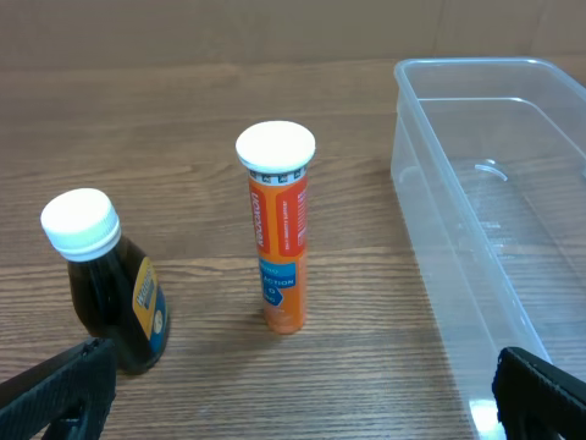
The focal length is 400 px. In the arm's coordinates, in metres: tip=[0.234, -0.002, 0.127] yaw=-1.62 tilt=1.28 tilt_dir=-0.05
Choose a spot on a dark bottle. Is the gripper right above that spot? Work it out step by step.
Dark bottle: pixel (120, 301)
Going straight down, the gripper lands: below the picture
Gap right in the picture ≈ -0.089 m
Gap up in the picture ≈ 0.069 m
Picture right, in the arm's axes = (cos(yaw), sin(yaw)) = (cos(-1.62), sin(-1.62)) = (-0.049, -0.999)
Picture up, in the arm's axes = (-sin(yaw), cos(yaw)) = (0.999, -0.049)
Move = gap right * picture right + gap up * picture up = -0.089 * (-0.049, -0.999) + 0.069 * (0.999, -0.049) = (0.073, 0.086) m
Goal = tip + move = (0.234, -0.002) + (0.073, 0.086) = (0.307, 0.084) m
Length of the move = sqrt(0.073^2 + 0.086^2) = 0.113 m
Lined up (within 0.02 m)? 0.113 >= 0.02, so no
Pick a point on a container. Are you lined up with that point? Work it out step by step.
Container: pixel (548, 285)
Going straight down, the gripper lands: below the picture
Gap right in the picture ≈ 0.176 m
Gap up in the picture ≈ 0.129 m
Picture right, in the arm's axes = (cos(yaw), sin(yaw)) = (cos(-1.62), sin(-1.62)) = (-0.049, -0.999)
Picture up, in the arm's axes = (-sin(yaw), cos(yaw)) = (0.999, -0.049)
Move = gap right * picture right + gap up * picture up = 0.176 * (-0.049, -0.999) + 0.129 * (0.999, -0.049) = (0.120, -0.182) m
Goal = tip + move = (0.234, -0.002) + (0.120, -0.182) = (0.354, -0.184) m
Length of the move = sqrt(0.120^2 + (-0.182)^2) = 0.218 m
Lined up (within 0.02 m)? 0.218 >= 0.02, so no
